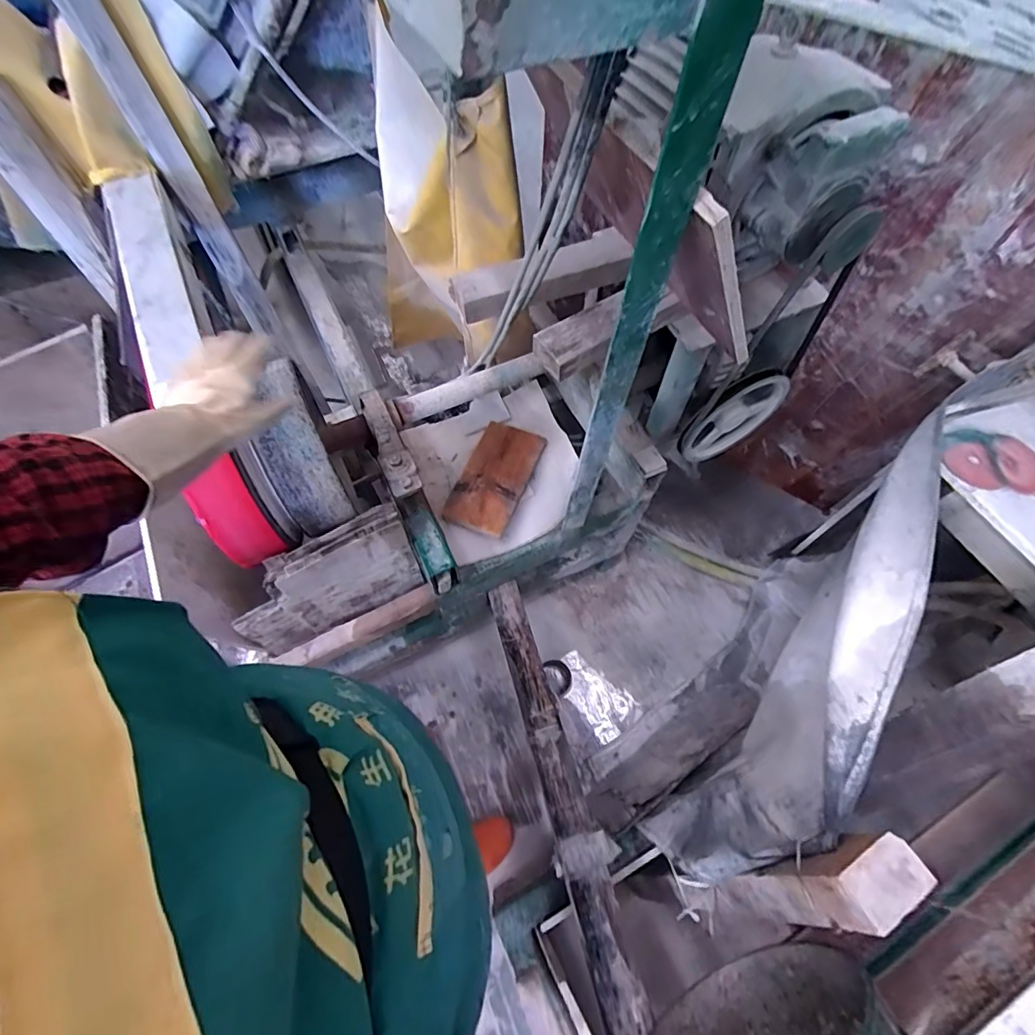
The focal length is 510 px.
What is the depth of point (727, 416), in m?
0.864
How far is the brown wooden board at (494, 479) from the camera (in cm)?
96.3
